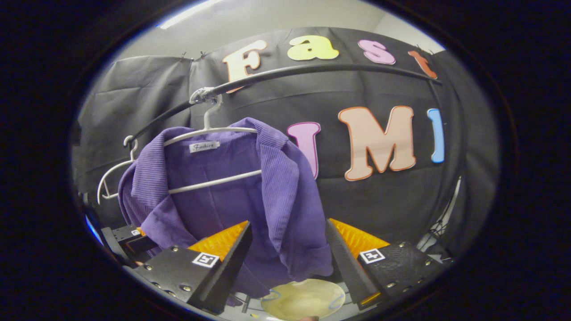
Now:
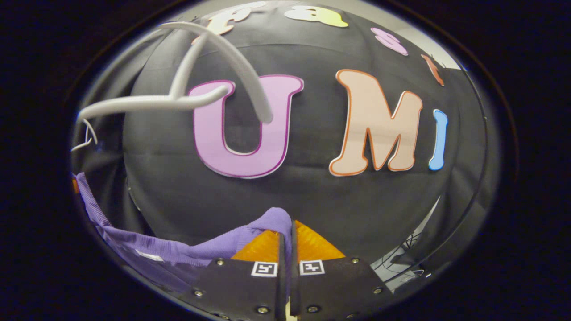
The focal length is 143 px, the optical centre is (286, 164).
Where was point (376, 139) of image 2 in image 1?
[375, 152]
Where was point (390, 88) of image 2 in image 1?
[380, 109]
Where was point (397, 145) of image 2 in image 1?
[394, 152]
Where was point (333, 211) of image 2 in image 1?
[356, 205]
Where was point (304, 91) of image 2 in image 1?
[321, 130]
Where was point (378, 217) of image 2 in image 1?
[393, 208]
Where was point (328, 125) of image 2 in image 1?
[341, 150]
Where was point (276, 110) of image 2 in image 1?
[307, 146]
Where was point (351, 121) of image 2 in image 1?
[354, 145]
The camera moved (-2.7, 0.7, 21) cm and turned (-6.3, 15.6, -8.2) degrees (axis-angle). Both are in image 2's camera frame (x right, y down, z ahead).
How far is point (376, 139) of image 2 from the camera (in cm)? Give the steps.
Match in image 1: (375, 152)
Lens distortion: too large to triangulate
Depth by eye ≈ 30.6 cm
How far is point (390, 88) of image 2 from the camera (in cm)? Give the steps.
Match in image 1: (380, 109)
Lens distortion: too large to triangulate
Depth by eye ≈ 26.7 cm
